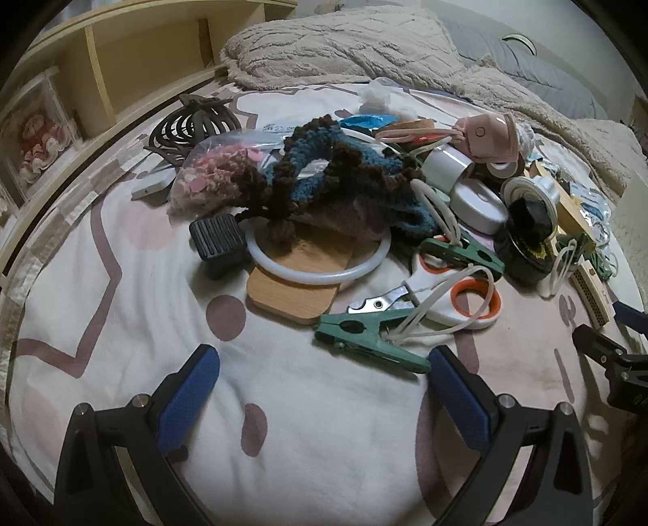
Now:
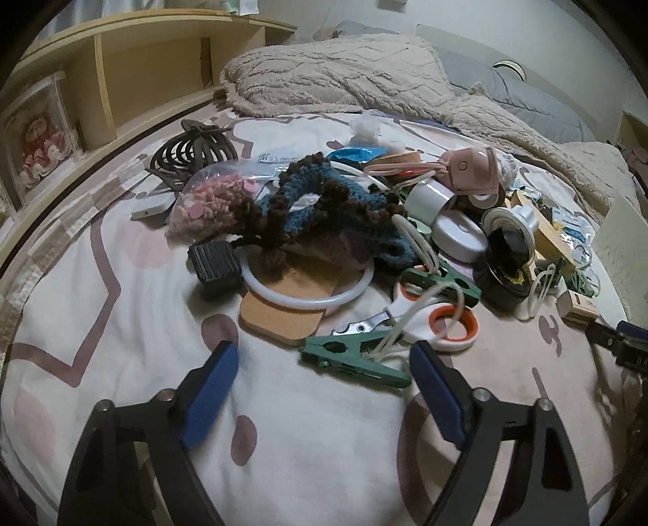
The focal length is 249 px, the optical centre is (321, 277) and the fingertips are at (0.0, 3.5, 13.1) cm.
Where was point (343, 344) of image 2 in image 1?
[360, 323]
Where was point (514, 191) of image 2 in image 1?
[532, 161]
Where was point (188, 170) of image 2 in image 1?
[190, 144]
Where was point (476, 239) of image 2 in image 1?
[496, 209]
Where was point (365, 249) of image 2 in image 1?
[381, 218]
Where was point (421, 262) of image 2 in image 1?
[441, 232]
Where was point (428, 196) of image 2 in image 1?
[444, 162]
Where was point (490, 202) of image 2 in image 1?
[509, 171]
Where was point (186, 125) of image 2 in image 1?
[184, 99]
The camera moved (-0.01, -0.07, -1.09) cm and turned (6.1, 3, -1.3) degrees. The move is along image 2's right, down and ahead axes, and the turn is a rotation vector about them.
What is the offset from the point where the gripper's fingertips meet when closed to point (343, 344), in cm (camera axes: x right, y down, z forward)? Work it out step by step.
Match in image 1: (360, 323)
Lens distortion: small
Corrected for the turn = (360, 323) rotated by (-6.1, -3, 1.3) degrees = (346, 351)
Parallax in y = 351 - 344 = 7 px, too small to triangulate
Depth ≈ 11.3 cm
Right of the camera = (x - centre x) · depth / focal length = (343 - 321) · 11.3 / 249 = 1.0 cm
Down from the camera = (y - centre y) · depth / focal length = (344 - 277) · 11.3 / 249 = 3.0 cm
From the fingertips = (right, down, depth) - fingertips = (1.0, 3.0, 11.3) - (0.0, 3.5, 13.1) = (1.0, -0.5, -1.8) cm
Is that point where the fingertips would close? yes
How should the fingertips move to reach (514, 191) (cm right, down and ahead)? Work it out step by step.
Match in image 1: (532, 161)
Lens distortion: too large to triangulate
Depth ≈ 18.5 cm
Right of the camera ≈ 19.6 cm
Down from the camera ≈ -8.8 cm
From the fingertips = (right, down, depth) - fingertips = (19.6, -8.8, 18.5) - (0.0, 3.5, 13.1) = (19.6, -12.3, 5.4) cm
Is that point where the fingertips would close? no
